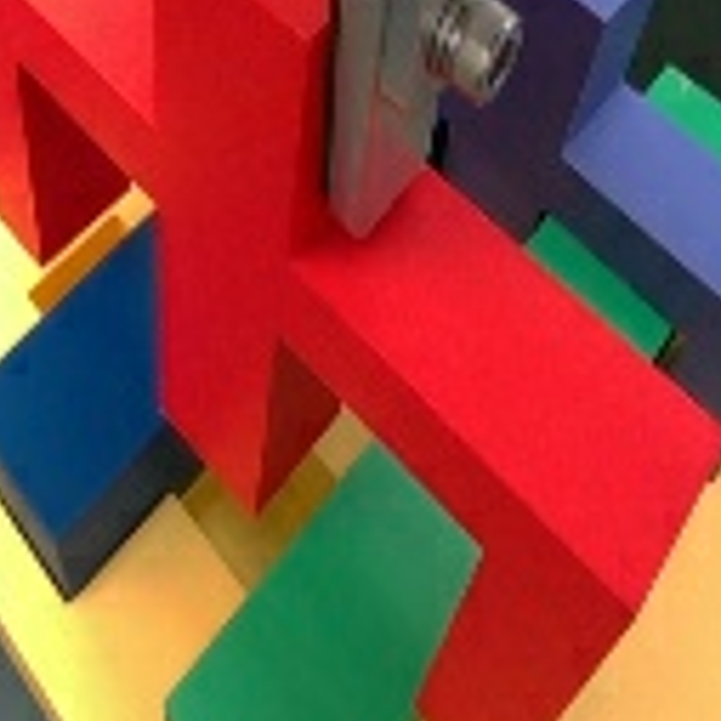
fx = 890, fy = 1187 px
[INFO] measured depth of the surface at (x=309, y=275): 13.9 cm.
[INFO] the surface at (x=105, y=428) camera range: 19.9 cm.
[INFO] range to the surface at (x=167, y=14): 13.0 cm.
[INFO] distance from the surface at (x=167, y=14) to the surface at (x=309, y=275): 3.7 cm.
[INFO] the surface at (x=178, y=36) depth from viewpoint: 13.0 cm.
